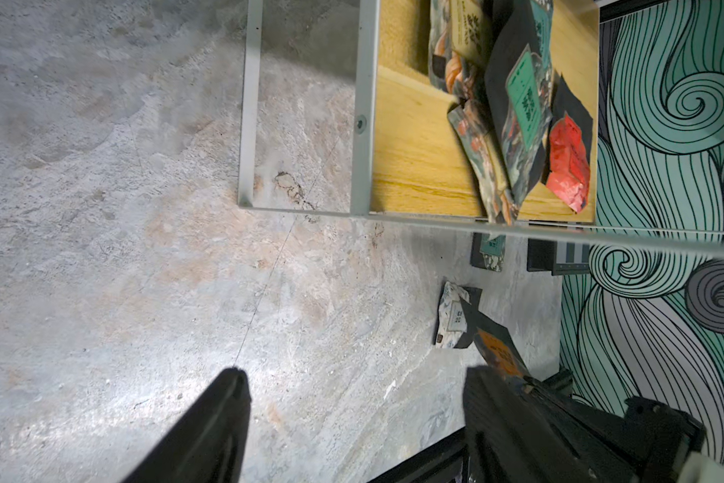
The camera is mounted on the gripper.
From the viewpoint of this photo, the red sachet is 10.0 inches away.
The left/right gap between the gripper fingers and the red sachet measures 6.3 inches right.
